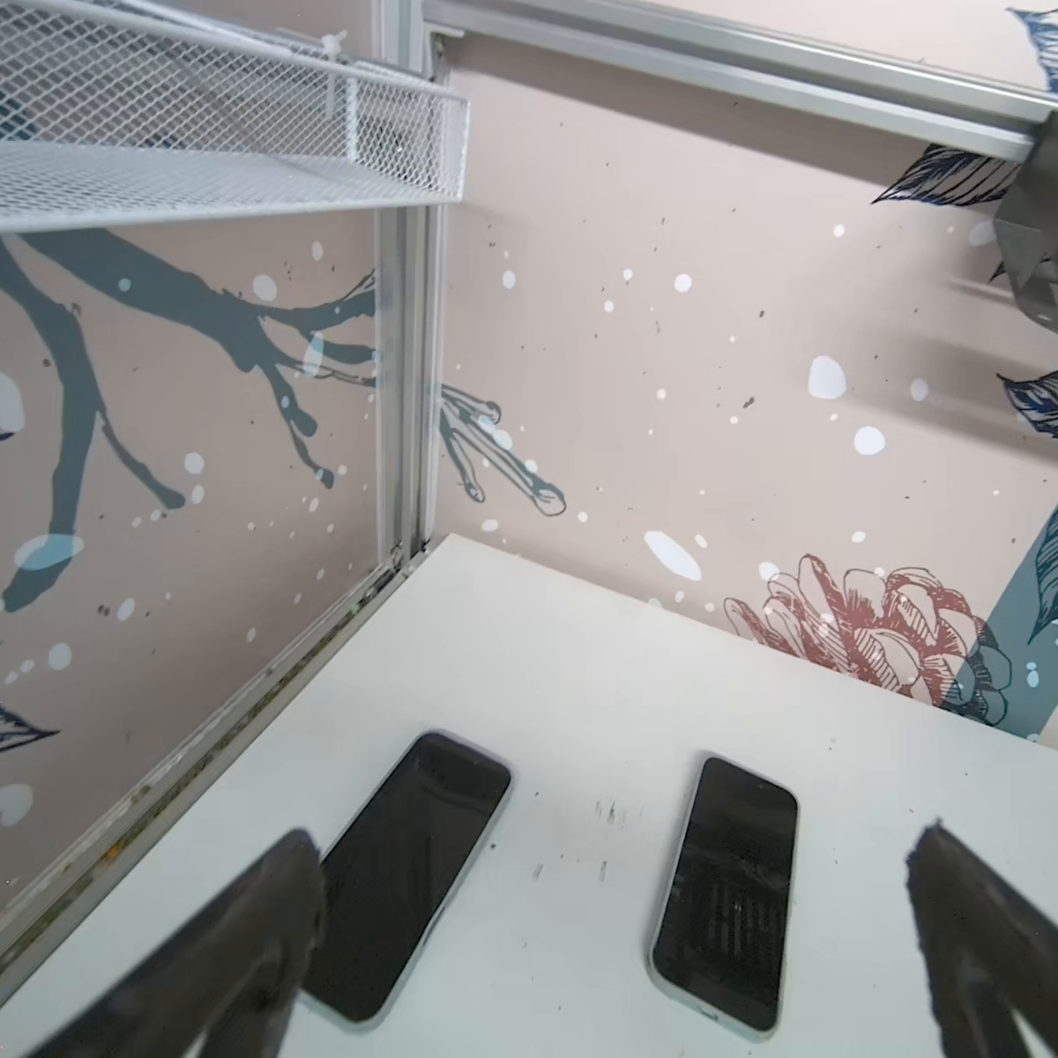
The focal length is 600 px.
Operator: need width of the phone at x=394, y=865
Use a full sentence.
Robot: To fit around the phone at x=394, y=865, the fingers should spread 7.0 centimeters.
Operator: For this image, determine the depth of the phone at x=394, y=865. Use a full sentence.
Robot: The distance from the camera to the phone at x=394, y=865 is 33.9 centimeters.
